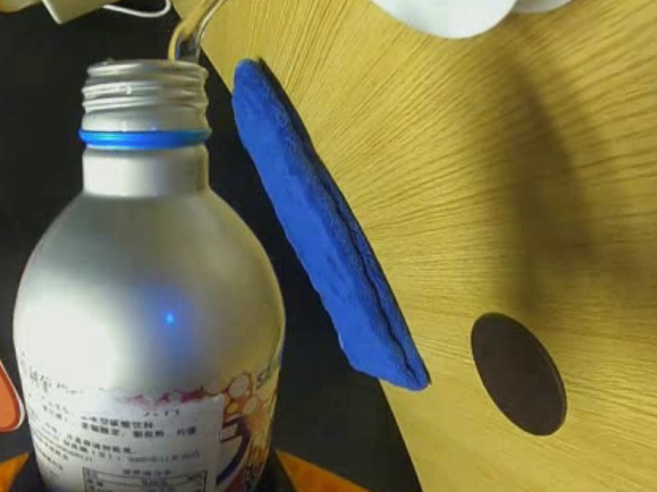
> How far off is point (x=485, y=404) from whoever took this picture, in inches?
13.9 inches from the camera.
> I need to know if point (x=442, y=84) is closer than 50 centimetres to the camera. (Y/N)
Y.
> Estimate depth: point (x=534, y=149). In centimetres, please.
Point (x=534, y=149) sits about 20.8 centimetres away.
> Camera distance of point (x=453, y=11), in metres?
About 0.123 metres from the camera.
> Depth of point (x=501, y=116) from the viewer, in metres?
Its depth is about 0.216 metres.
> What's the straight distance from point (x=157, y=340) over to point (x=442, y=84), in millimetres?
Straight line: 210 millimetres.
